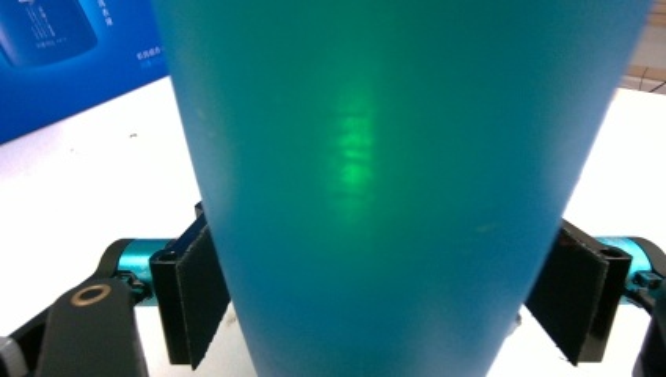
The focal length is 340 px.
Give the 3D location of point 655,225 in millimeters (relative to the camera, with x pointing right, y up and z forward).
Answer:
(177, -20, 186)

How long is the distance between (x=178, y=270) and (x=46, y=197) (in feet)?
0.707

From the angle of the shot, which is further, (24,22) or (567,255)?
(24,22)

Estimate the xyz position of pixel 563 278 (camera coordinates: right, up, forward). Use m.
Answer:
(0.053, -0.021, 0.078)

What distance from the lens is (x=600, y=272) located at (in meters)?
0.069

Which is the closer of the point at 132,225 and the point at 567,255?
the point at 567,255

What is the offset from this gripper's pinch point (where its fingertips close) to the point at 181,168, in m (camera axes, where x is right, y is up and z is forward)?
(-0.114, 0.020, 0.125)

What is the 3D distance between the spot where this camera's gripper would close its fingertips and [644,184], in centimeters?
21.3

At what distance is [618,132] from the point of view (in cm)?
26.0

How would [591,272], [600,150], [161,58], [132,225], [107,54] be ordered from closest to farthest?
[591,272]
[132,225]
[600,150]
[107,54]
[161,58]

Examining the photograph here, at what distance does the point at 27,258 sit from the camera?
18.0cm

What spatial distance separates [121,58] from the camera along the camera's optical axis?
324 millimetres

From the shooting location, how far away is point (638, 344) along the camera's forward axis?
13.7 cm

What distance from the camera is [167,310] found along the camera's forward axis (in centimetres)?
7.0

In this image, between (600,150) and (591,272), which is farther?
(600,150)

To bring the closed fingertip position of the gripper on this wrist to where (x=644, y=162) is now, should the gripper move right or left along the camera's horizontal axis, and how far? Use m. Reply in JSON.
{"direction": "right", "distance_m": 0.203}

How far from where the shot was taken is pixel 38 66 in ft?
0.897

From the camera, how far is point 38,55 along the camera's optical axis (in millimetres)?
271

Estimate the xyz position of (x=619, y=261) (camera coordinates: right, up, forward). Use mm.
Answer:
(59, -15, 69)

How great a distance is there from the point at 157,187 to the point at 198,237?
0.554 ft

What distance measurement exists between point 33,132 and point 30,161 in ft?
0.163

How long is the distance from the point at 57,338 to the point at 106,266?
0.077 feet

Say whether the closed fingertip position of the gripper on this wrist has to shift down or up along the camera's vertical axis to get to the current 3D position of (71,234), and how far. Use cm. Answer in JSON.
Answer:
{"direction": "down", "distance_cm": 2.0}

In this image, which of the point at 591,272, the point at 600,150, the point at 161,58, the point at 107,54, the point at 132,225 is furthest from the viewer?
the point at 161,58

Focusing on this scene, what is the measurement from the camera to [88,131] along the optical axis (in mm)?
284

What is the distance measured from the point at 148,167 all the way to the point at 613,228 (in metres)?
0.291
